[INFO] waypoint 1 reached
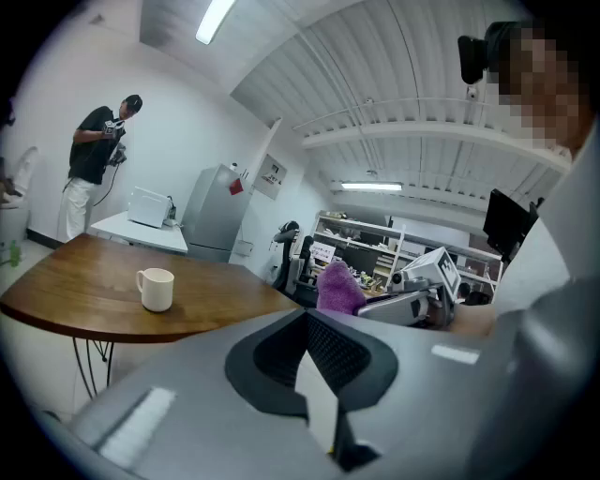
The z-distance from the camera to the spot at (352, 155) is 2.37 m.
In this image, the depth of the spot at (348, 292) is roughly 0.14 m.
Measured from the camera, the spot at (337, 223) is 3.43 m away.
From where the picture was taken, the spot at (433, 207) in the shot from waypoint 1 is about 2.58 m away.
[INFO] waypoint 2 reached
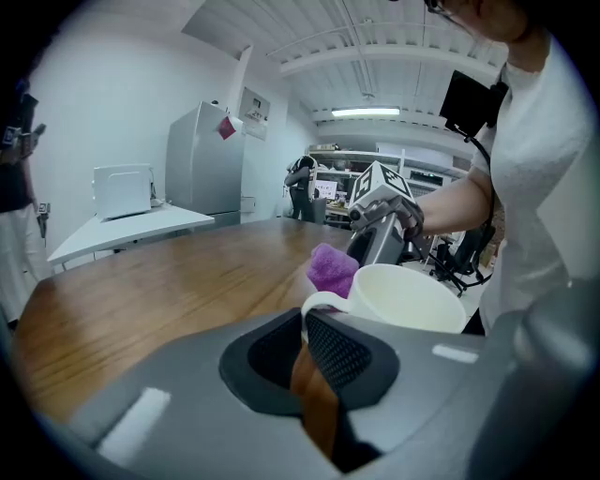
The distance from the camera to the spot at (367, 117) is 2.53 m.
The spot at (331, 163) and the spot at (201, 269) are 3.77 m apart.
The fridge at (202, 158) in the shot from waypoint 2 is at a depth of 0.81 m.
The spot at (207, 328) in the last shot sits 0.12 m from the camera.
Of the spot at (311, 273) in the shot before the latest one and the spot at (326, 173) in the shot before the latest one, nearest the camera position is the spot at (311, 273) in the shot before the latest one.
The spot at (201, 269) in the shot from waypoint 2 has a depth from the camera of 0.23 m.
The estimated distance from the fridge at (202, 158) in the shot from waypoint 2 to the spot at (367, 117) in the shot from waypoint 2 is 3.62 m.
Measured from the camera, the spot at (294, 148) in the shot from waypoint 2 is 2.47 m away.
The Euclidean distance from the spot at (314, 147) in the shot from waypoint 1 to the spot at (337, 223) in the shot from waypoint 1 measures 1.82 m.
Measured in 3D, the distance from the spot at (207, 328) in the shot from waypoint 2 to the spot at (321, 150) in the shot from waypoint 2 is 3.33 m.
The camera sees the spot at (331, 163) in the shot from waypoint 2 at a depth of 3.30 m.
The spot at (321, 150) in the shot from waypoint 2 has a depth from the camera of 2.74 m.
